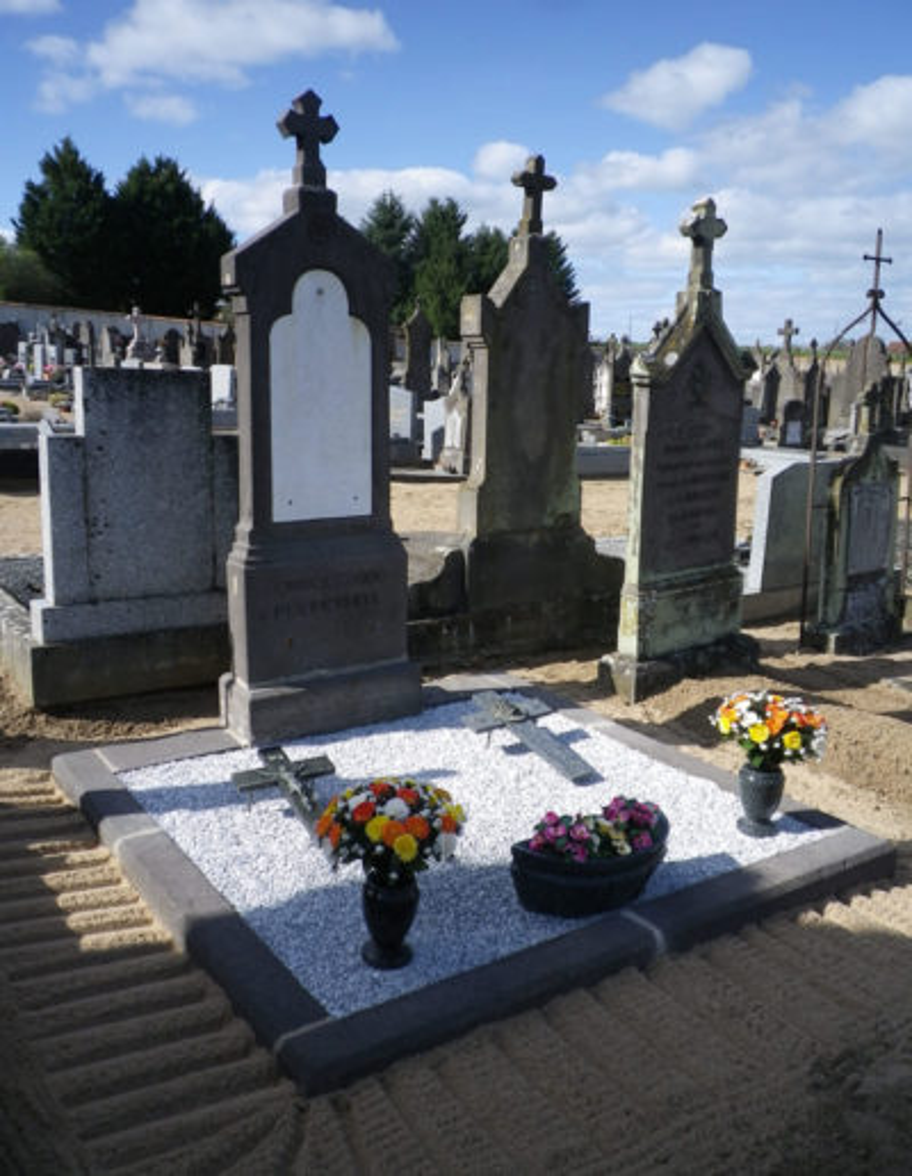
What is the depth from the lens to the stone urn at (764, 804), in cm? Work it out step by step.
Edges: (763, 768), (755, 836)
Physical size parallel to the image plane ≈ 34.6 cm
Size in pixels = sqrt((763 - 755)^2 + (836 - 768)^2) = 68 px
Focal length ≈ 1000 px
Depth = focal length * physical size / size in pixels = 1000 * 34.6 / 68 = 508.8 cm
